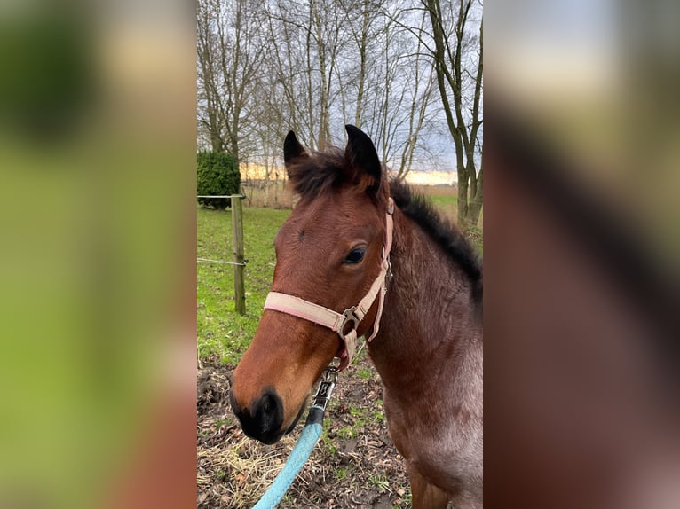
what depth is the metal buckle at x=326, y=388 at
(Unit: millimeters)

738 mm

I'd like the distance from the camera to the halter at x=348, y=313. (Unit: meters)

0.716 m

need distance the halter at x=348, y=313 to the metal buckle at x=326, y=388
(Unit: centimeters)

13.9 cm

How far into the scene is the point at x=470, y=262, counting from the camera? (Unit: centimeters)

89.1 cm

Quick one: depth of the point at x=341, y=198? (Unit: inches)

29.5 in

